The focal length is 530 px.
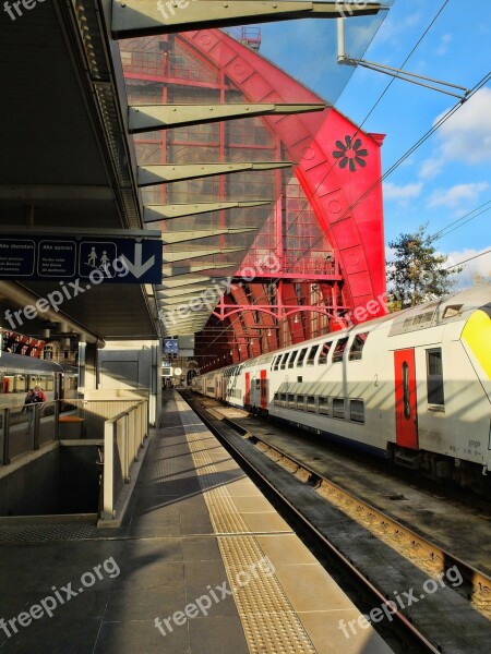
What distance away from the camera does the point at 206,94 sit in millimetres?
6383

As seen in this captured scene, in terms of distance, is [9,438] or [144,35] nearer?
[144,35]

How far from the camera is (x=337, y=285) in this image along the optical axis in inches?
1414

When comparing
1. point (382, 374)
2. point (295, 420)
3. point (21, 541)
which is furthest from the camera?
point (295, 420)

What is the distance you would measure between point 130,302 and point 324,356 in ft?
19.6

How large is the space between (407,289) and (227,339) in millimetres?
38715

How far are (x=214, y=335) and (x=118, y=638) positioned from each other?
190ft

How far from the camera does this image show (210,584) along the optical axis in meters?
4.50

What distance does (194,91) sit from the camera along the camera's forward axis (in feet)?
21.1

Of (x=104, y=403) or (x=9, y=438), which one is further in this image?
(x=104, y=403)

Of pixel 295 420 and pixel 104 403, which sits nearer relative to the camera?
pixel 104 403

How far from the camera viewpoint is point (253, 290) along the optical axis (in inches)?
1801

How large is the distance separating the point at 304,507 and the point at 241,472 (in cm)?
134

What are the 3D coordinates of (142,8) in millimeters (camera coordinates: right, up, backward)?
(-767, 2374, -3908)

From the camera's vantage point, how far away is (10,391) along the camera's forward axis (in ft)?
70.6

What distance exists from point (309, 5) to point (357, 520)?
7.24 meters

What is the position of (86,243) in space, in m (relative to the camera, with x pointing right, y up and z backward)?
(-2.28, 1.20, -7.55)

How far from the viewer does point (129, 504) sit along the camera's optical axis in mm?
7434

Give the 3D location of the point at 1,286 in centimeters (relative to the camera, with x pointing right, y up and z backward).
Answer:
(-464, 78, -999)

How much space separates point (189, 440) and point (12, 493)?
21.0 ft

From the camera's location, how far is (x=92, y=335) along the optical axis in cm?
1902

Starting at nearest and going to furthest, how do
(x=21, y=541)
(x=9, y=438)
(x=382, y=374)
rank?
1. (x=21, y=541)
2. (x=9, y=438)
3. (x=382, y=374)

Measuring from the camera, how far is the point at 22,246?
24.0ft
